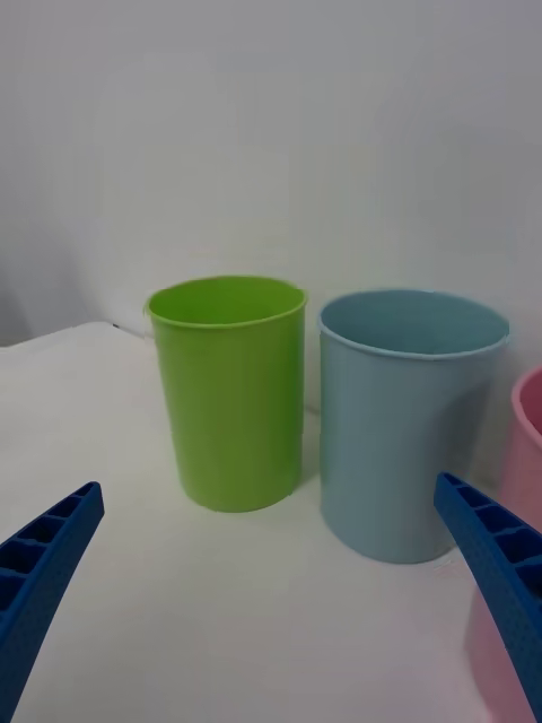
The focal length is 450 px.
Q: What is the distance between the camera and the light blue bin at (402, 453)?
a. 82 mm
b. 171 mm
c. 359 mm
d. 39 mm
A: c
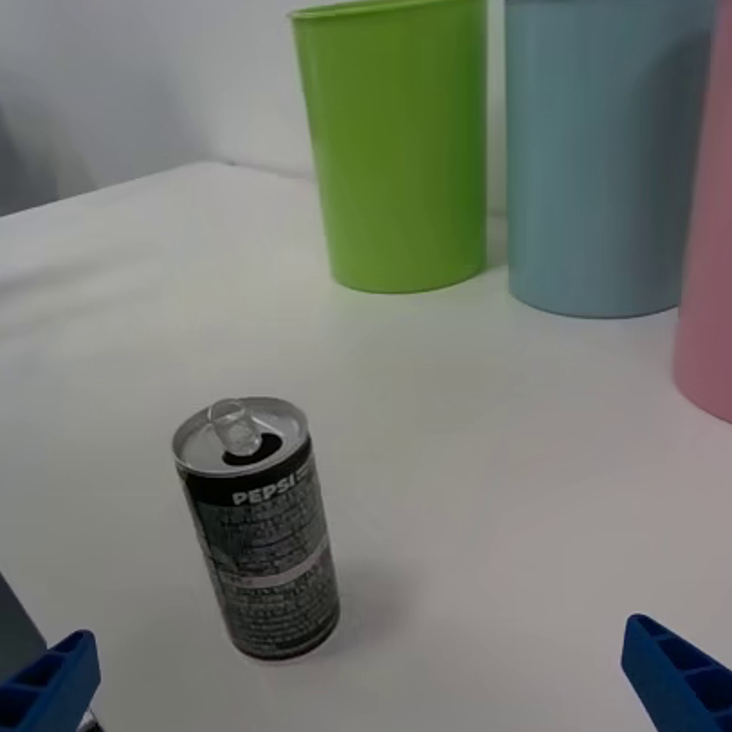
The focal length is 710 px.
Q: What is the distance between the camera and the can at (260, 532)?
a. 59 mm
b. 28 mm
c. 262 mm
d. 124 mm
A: c
